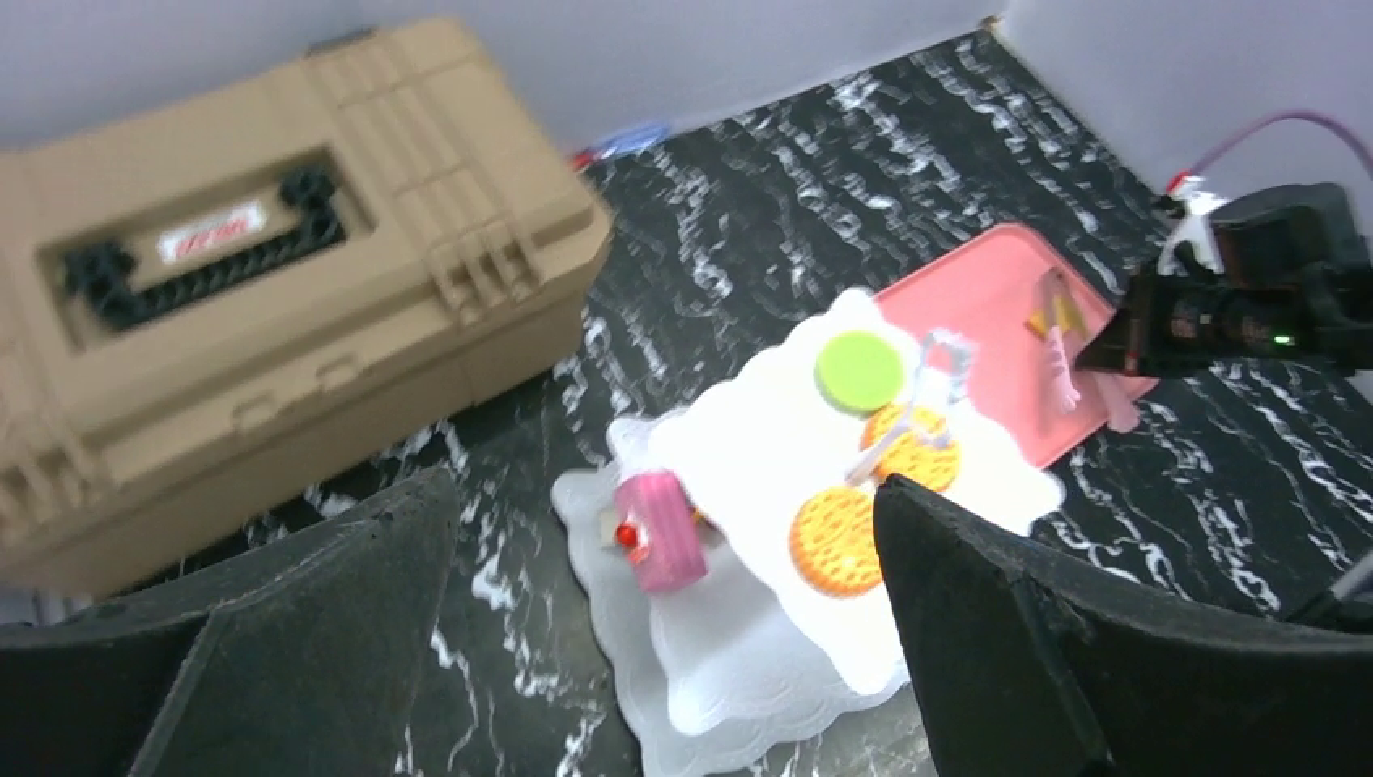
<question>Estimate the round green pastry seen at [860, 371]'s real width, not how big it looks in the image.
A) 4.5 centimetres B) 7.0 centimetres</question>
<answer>A</answer>
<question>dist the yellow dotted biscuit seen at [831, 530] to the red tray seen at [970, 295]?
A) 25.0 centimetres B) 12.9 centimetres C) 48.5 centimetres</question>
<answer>C</answer>
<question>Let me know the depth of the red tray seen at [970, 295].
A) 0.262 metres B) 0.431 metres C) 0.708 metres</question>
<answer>C</answer>
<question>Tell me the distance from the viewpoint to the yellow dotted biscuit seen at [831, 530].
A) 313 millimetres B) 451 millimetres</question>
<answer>A</answer>
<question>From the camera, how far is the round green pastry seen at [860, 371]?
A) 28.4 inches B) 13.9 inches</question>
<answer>B</answer>
